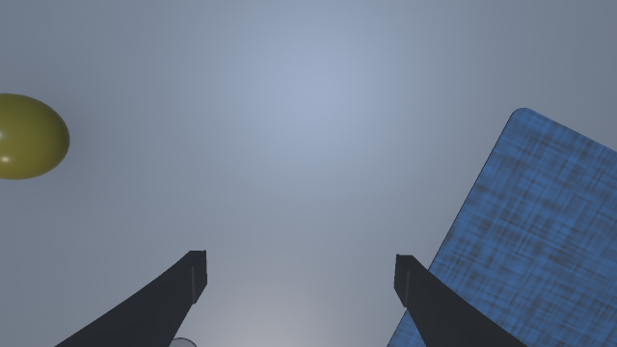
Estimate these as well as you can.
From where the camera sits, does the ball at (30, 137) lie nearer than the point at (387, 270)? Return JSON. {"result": true}
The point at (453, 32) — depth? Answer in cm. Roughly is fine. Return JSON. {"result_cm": 18}
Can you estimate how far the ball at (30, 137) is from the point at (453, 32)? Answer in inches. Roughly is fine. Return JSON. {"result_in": 9}
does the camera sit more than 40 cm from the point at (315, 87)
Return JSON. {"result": false}
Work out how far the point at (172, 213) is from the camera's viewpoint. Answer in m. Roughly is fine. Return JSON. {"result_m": 0.20}
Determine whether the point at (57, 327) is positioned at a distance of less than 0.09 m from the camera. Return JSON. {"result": false}
